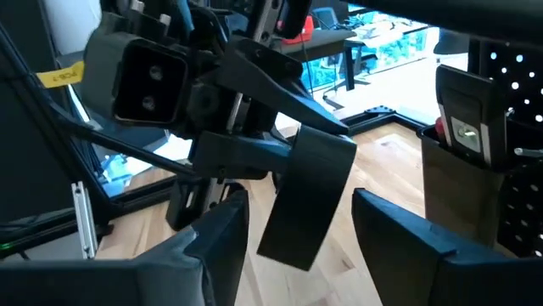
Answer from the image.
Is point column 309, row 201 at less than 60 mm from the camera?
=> no
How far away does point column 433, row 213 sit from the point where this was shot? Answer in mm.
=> 302 mm
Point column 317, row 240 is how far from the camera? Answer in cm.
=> 11.6 cm
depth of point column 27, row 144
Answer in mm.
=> 518 mm
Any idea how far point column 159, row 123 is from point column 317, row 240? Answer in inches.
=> 4.7 in
